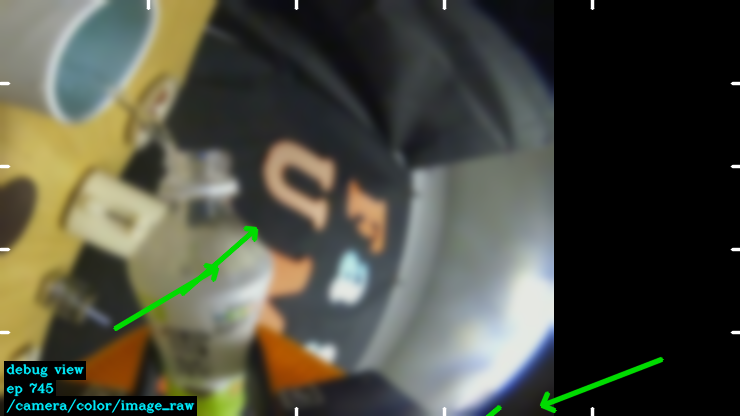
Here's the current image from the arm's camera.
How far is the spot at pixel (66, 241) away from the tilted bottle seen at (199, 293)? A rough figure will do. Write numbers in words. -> four hundred twenty-one millimetres
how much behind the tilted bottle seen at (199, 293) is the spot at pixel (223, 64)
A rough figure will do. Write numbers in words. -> six hundred sixty-four millimetres
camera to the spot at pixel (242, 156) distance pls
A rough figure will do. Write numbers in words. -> seven hundred thirty-eight millimetres
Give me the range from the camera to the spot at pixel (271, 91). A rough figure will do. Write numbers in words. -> eight hundred thirty millimetres
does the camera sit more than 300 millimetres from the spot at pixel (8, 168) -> no
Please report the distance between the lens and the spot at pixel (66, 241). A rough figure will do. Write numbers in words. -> three hundred thirty-two millimetres
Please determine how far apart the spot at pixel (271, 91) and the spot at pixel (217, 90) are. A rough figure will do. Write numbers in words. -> two hundred six millimetres
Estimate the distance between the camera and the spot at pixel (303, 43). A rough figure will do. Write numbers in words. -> seven hundred twenty-eight millimetres
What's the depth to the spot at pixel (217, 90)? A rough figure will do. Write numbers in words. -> seven hundred twenty millimetres
